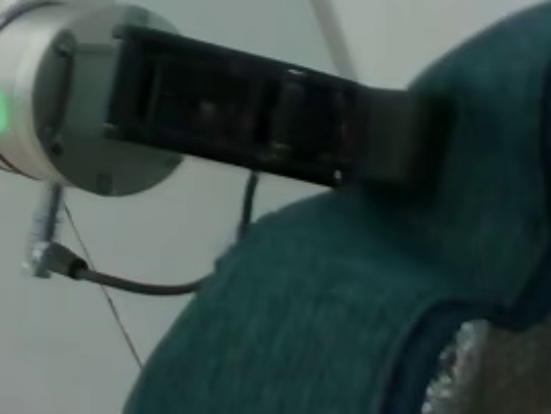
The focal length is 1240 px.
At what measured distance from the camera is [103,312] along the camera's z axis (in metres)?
1.508

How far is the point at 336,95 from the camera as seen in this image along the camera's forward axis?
9.73 inches

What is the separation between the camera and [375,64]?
134.3 cm

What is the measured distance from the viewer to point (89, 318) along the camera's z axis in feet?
4.943
